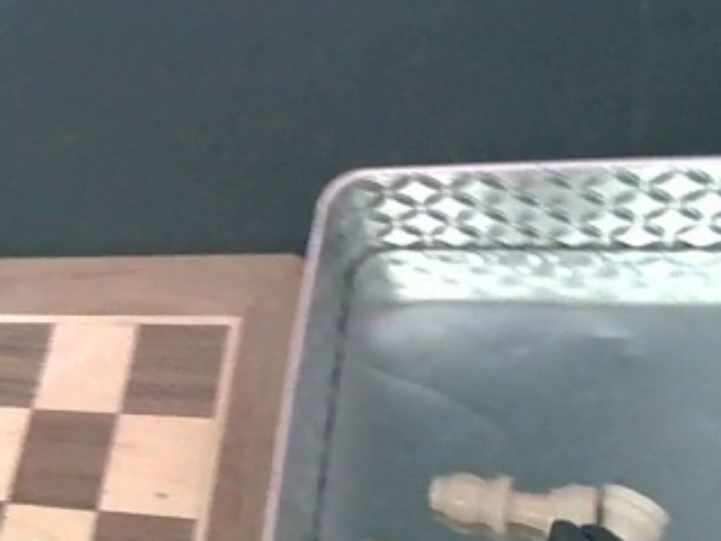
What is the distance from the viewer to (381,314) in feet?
0.93

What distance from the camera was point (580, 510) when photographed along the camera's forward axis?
229 millimetres

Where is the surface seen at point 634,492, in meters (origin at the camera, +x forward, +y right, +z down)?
(0.229, 0.067, 0.055)

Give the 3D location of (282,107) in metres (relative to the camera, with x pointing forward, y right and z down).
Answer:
(0.335, -0.030, -0.062)

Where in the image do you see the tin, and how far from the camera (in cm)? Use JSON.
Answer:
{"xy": [652, 215], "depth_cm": 26.0}

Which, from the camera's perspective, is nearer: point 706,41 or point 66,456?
point 66,456

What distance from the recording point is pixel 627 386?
25.9 centimetres

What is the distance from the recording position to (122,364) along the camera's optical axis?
0.871ft

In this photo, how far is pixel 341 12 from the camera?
1.160 ft

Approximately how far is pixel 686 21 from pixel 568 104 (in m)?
0.05

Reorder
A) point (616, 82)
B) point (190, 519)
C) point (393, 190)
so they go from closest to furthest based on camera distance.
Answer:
point (190, 519) → point (393, 190) → point (616, 82)

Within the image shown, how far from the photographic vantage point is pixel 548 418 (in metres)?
0.26

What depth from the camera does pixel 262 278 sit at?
272 millimetres

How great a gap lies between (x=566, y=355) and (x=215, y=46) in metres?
0.19

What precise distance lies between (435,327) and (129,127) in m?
0.15

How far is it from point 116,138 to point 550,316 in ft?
0.59

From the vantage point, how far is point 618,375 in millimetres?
261

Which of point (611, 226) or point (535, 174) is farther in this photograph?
point (611, 226)
